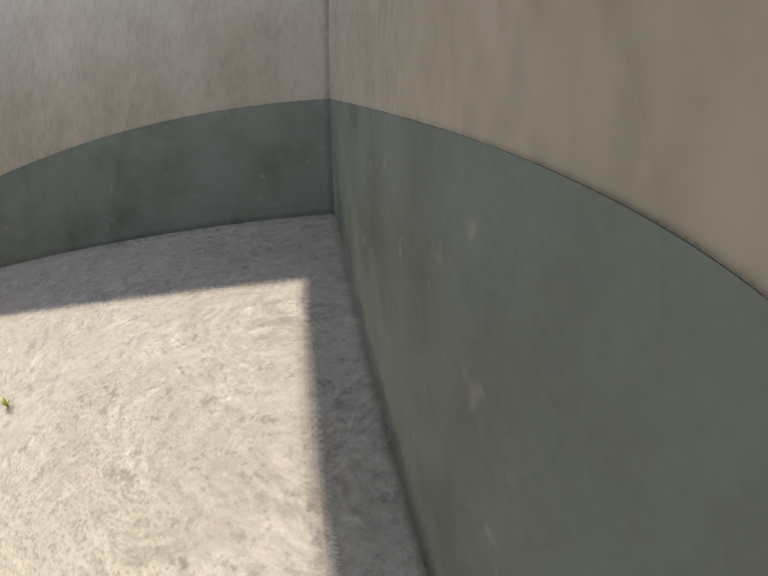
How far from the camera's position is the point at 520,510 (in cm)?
22.4

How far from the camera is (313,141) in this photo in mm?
2001

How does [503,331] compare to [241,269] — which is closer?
[503,331]

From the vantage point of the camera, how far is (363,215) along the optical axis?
91.9 centimetres

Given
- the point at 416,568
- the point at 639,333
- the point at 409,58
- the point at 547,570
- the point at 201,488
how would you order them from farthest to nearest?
the point at 201,488 > the point at 416,568 > the point at 409,58 > the point at 547,570 > the point at 639,333

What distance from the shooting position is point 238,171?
1.991m

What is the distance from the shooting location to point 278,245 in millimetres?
1858

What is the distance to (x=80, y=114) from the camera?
148.8 cm

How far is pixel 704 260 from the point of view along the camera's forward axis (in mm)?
87

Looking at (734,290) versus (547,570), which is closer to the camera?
(734,290)

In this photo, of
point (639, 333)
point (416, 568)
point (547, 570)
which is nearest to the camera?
point (639, 333)

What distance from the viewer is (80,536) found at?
1.593 ft

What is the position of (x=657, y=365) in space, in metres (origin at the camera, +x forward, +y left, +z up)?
(0.112, -0.112, -0.032)

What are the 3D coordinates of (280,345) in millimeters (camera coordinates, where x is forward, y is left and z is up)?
(1168, 356, -198)

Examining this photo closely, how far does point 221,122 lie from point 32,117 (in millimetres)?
1526

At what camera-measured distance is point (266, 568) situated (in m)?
0.545

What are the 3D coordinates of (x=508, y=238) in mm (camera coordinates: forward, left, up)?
(228, -84, 34)

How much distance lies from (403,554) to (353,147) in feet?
3.479

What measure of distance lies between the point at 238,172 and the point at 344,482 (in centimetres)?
190.1

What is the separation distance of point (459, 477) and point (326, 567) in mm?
457

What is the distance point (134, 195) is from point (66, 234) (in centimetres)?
73.0

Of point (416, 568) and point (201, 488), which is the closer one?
point (416, 568)

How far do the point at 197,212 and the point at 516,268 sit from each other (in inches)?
90.79
